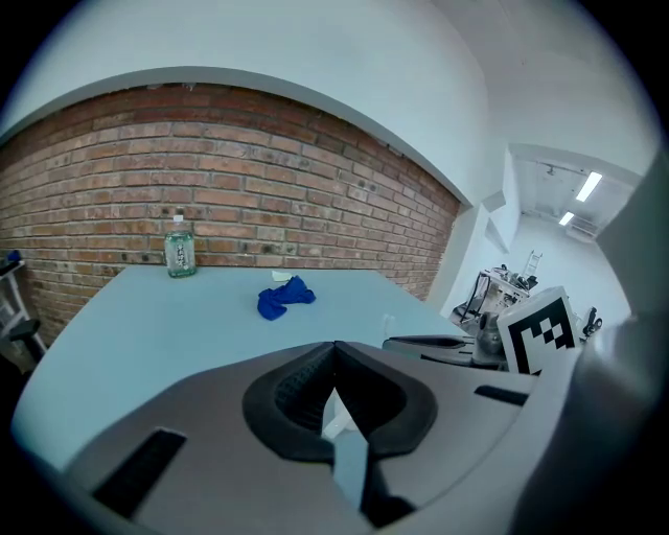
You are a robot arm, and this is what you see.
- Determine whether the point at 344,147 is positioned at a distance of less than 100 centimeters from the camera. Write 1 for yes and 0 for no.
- 1
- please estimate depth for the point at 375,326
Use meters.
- 0.454 meters.
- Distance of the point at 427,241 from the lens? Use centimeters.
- 115.5 centimeters.
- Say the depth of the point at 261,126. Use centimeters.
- 43.4 centimeters.
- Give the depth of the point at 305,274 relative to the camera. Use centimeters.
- 69.5 centimeters.
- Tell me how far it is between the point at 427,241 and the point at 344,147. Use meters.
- 0.949 meters.
